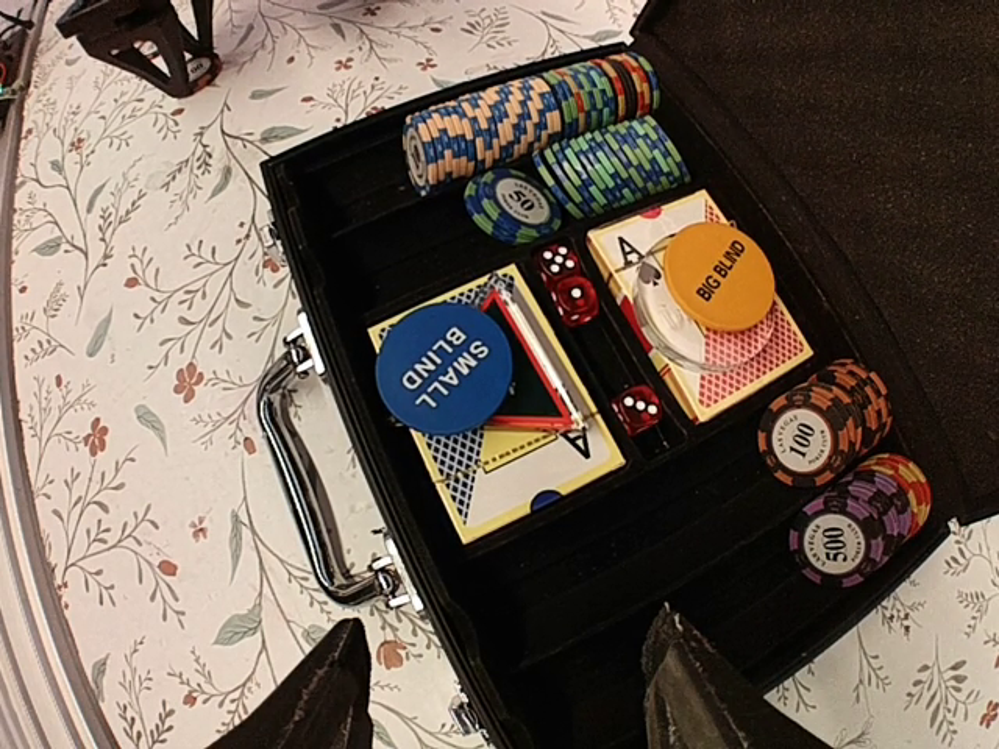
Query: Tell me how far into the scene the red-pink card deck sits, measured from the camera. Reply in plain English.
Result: The red-pink card deck sits about 0.198 m away.
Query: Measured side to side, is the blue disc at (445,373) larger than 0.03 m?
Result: yes
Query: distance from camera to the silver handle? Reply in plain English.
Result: I'd estimate 0.203 m.
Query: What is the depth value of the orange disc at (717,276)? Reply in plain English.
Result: Roughly 0.195 m from the viewpoint.
